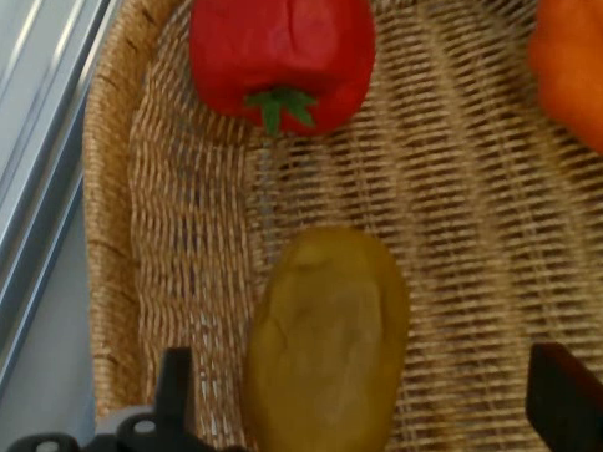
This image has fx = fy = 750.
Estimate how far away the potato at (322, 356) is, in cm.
24.8
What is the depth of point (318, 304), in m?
0.25
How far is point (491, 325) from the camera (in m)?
0.29
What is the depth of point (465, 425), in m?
0.28
